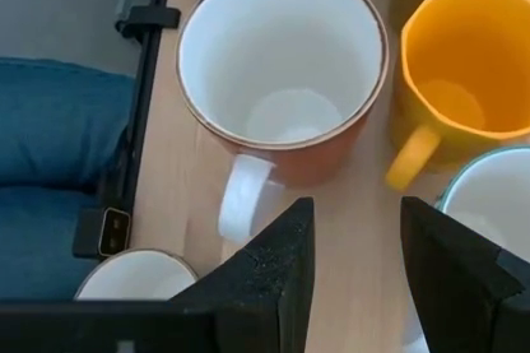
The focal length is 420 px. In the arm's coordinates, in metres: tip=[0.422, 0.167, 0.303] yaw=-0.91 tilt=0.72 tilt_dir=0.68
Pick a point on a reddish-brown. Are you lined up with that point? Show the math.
Reddish-brown: at (282, 77)
Where the gripper would land if it went straight down: (340, 274)
Error right in the image ≈ -0.039 m
Error up in the image ≈ 0.110 m
Image right, in the arm's axes = (cos(yaw), sin(yaw)) = (cos(-0.91), sin(-0.91)) = (0.614, -0.790)
Image up, in the arm's axes = (-sin(yaw), cos(yaw)) = (0.790, 0.614)
Move = error right × image right + error up × image up = -0.039 × (0.614, -0.790) + 0.110 × (0.790, 0.614) = (0.063, 0.098) m
New position = tip + move = (0.422, 0.167) + (0.063, 0.098) = (0.485, 0.265) m
Distance to move = √(0.063² + 0.098²) = 0.117 m
Lined up (within 0.02 m)? 0.117 ≥ 0.02, so no
